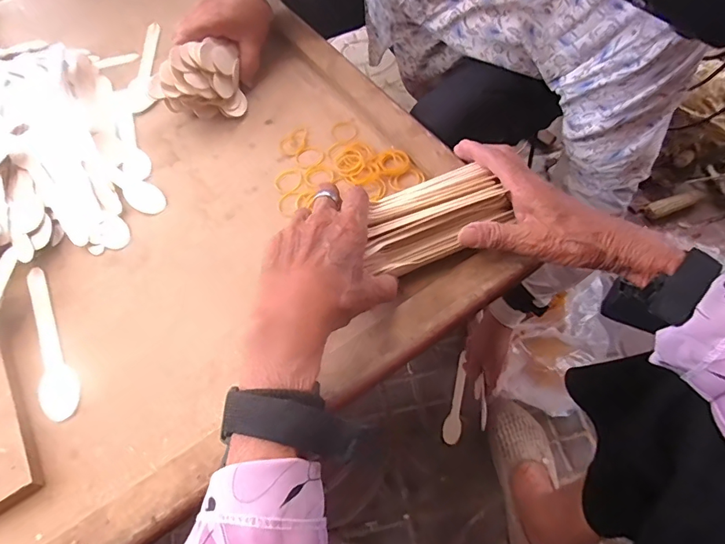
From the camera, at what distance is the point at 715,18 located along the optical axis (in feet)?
0.675

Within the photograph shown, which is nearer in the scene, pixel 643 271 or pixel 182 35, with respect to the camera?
pixel 643 271

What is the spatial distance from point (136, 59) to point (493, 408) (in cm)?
67.8

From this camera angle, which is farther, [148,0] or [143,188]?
[148,0]

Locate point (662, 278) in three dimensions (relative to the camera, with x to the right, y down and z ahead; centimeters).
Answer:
(20.3, 0.5, 30.8)

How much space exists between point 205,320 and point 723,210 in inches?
39.42

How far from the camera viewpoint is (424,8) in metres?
0.509

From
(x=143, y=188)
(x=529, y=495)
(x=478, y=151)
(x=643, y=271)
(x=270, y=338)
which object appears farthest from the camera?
(x=529, y=495)

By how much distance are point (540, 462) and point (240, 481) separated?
55.3cm

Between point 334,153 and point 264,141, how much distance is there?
8.2 centimetres

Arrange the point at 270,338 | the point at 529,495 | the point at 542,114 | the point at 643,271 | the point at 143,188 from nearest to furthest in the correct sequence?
1. the point at 270,338
2. the point at 643,271
3. the point at 143,188
4. the point at 542,114
5. the point at 529,495

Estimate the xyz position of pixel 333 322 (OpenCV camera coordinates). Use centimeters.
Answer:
(-1.8, 3.1, 28.3)

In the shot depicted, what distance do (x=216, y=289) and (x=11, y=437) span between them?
0.595 ft

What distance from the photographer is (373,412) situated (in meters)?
0.744

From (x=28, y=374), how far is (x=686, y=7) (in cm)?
49.2

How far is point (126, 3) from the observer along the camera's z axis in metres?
0.647

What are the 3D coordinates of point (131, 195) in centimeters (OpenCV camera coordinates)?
(-22.9, -7.5, 45.0)

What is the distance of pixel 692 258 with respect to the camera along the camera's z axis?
306 mm

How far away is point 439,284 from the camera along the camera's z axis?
0.371m

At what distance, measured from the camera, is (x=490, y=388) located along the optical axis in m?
0.664

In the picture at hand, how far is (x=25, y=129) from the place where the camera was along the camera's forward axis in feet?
1.568

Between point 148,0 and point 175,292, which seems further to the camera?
point 148,0

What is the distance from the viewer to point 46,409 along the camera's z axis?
13.91 inches
